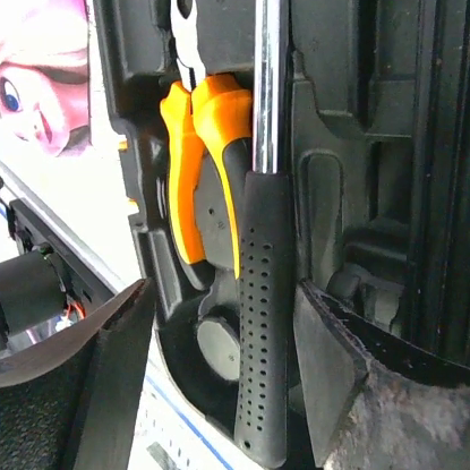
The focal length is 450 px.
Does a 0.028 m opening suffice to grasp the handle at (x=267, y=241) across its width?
Yes.

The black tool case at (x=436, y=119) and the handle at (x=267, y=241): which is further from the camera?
The handle.

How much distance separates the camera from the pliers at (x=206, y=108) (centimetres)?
15.6 cm.

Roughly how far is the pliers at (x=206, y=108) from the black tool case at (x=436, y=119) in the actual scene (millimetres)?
81 mm.

